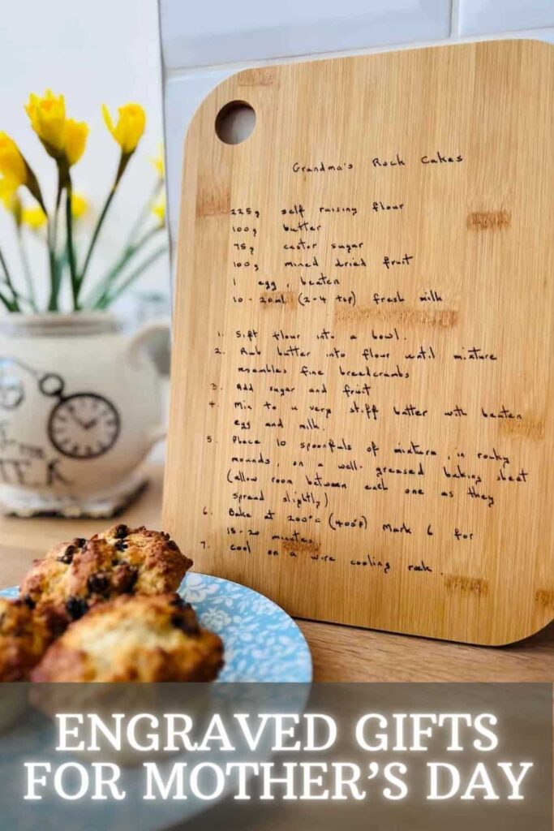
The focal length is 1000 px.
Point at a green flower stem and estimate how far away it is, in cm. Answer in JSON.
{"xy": [104, 215], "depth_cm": 54.7}
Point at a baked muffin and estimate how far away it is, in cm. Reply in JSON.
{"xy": [134, 645], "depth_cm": 36.2}
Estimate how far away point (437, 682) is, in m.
0.405
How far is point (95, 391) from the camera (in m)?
0.549
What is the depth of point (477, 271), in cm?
42.9
